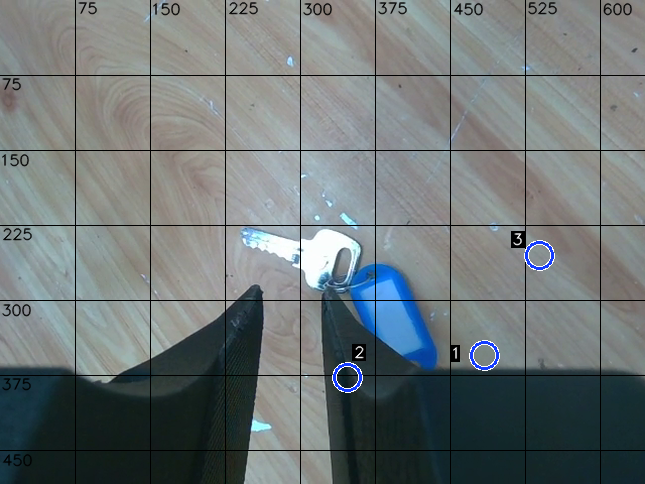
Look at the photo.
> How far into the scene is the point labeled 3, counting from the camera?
Looks like 16 centimetres.
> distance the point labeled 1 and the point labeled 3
I'd say 4 centimetres.
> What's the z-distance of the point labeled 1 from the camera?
16 centimetres.
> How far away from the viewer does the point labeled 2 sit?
Looks like 7 centimetres.
